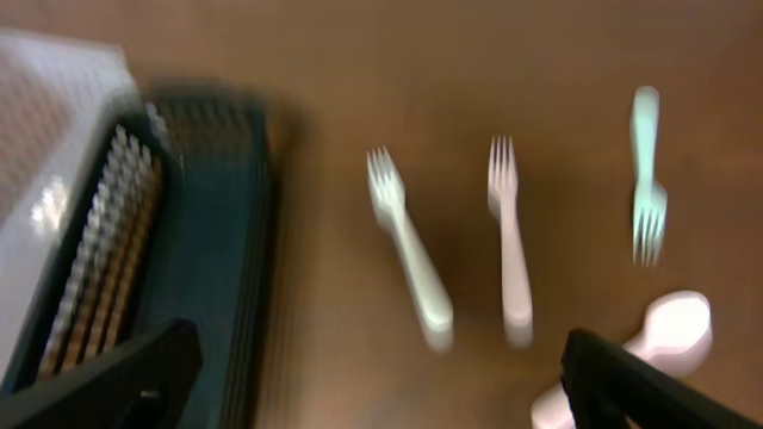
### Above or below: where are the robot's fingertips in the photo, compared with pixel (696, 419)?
Above

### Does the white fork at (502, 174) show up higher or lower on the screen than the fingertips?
Higher

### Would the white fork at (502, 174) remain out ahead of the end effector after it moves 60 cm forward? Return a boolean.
False

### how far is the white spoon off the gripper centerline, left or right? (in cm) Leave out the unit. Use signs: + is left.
-21.9

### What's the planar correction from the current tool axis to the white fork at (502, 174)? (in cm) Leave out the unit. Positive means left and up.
(-11.3, -4.5)

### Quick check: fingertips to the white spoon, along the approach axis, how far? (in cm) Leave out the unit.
14.9

